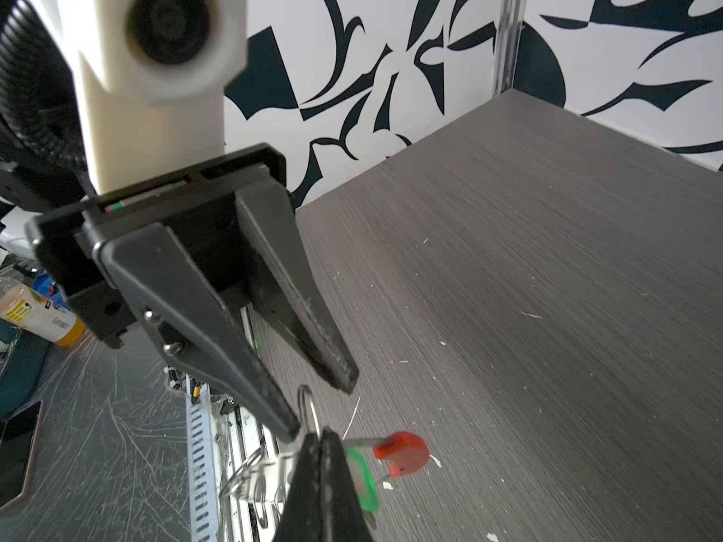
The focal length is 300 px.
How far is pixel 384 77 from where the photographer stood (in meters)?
0.656

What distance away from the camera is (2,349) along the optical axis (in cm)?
58.7

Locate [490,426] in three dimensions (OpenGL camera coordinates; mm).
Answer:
(142, -166, -365)

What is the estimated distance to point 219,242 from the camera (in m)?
0.123

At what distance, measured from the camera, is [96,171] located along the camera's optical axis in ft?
0.291

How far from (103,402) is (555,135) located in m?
0.935

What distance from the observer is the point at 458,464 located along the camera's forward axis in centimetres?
34.8

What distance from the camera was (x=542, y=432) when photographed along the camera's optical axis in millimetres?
354

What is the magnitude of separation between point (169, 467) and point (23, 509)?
0.262 metres

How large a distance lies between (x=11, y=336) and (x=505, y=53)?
127.6cm

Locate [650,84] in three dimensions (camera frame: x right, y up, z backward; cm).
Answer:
(45.0, 27.7, -55.5)

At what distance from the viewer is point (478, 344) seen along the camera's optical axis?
0.421 metres

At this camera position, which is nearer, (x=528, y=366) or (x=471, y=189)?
(x=528, y=366)

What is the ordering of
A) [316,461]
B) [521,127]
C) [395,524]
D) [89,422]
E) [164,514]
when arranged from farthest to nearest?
1. [521,127]
2. [89,422]
3. [164,514]
4. [395,524]
5. [316,461]

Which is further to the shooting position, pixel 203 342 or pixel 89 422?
pixel 89 422

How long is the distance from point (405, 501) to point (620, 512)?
7.53 inches

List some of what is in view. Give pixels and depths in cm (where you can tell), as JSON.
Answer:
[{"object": "bottle", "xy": [33, 312], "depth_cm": 50.2}, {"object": "red key", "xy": [404, 452]}, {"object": "blue tub", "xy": [20, 371], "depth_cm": 50.3}]

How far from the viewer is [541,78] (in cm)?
70.6
